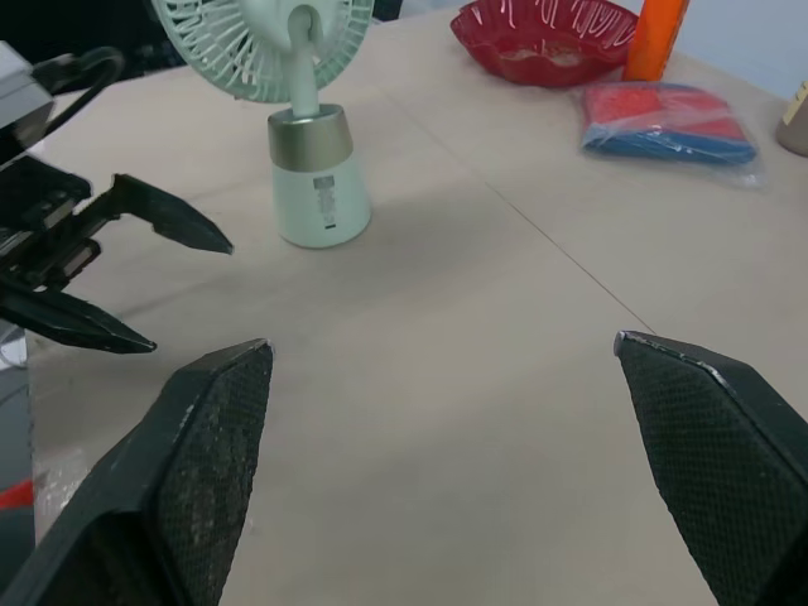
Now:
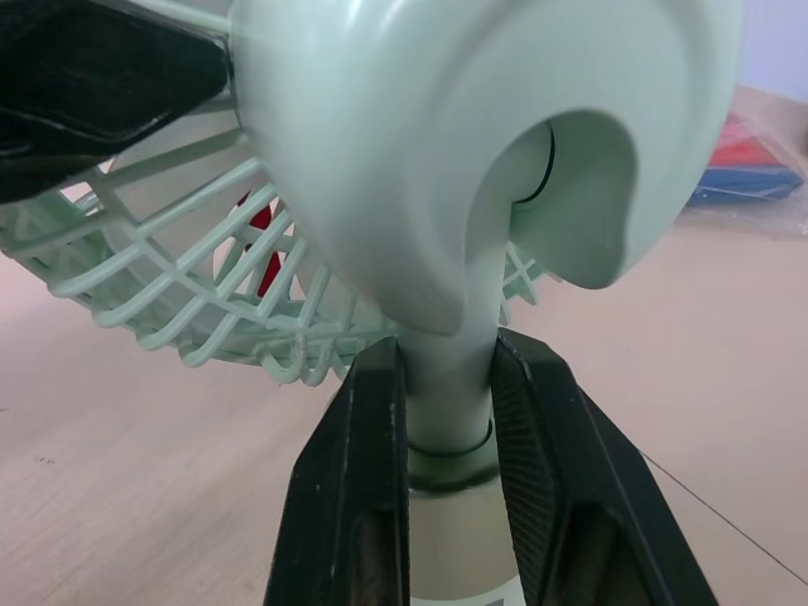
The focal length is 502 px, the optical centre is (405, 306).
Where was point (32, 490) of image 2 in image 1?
[246, 253]
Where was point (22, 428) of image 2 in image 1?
[235, 225]
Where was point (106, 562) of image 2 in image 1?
[291, 287]
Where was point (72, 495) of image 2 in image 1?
[269, 258]
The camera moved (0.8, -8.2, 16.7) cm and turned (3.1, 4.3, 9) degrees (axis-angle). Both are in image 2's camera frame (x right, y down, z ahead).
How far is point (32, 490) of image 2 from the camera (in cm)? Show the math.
Same point in image 1: (246, 253)
Lens distortion: small
Corrected for the turn = (246, 253) rotated by (-3.1, -4.3, -9) degrees = (200, 308)
Shift in y = 308 - 490 = -182 px
Pixels from centre = 308 - 306 = 2 px
Depth = (focal length * move down - pixels from centre * move ahead) / shift = (502 * (-8.2) - 2 * 16.7) / (-182) = (-4116.4 - 33.4) / (-182) = -4149.8 / (-182) = 22.8 cm
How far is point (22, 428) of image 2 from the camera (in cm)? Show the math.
Same point in image 1: (235, 225)
Lens distortion: small
Corrected for the turn = (235, 225) rotated by (-3.1, -4.3, -9) degrees = (184, 282)
Shift in x = 184 - 22 = 162 px
Pixels from centre = 184 - 405 = -221 px
Depth = (focal length * move right - pixels from centre * move ahead) / shift = (502 * 0.8 - (-221) * 16.7) / 162 = (401.6 - (-3690.7)) / 162 = 4092.3 / 162 = 25.3 cm
